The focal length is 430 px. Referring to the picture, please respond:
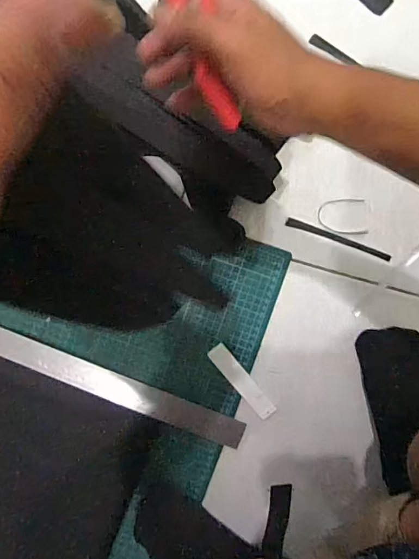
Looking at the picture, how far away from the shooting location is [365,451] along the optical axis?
22.57 inches

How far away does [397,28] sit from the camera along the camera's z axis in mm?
535

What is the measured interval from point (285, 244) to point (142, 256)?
0.623 feet

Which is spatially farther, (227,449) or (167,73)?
(227,449)

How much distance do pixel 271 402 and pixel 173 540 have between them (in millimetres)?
237

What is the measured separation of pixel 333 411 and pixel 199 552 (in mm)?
267

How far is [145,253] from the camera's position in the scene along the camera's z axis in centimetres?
57.6

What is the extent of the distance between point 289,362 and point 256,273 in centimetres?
12.6

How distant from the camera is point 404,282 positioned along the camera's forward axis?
560 millimetres

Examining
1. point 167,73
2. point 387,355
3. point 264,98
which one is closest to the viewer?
point 264,98

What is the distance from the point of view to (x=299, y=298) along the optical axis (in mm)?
574

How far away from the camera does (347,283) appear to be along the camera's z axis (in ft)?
1.86

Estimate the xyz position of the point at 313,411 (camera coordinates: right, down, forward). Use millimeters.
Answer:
(139, 176, 577)

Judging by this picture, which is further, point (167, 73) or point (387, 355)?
point (387, 355)

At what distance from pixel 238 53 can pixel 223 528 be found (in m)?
0.58

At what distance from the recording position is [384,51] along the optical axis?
537mm

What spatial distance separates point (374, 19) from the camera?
53.8cm

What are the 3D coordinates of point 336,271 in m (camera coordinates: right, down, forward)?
(0.165, -0.010, 0.568)

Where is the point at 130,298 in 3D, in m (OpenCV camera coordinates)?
(-0.107, 0.025, 0.589)

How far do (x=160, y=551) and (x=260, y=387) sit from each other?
0.882 ft

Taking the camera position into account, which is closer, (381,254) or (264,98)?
(264,98)

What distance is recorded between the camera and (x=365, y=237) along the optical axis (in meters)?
0.56

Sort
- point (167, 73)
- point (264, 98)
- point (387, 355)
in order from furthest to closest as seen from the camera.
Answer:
point (387, 355) > point (167, 73) > point (264, 98)
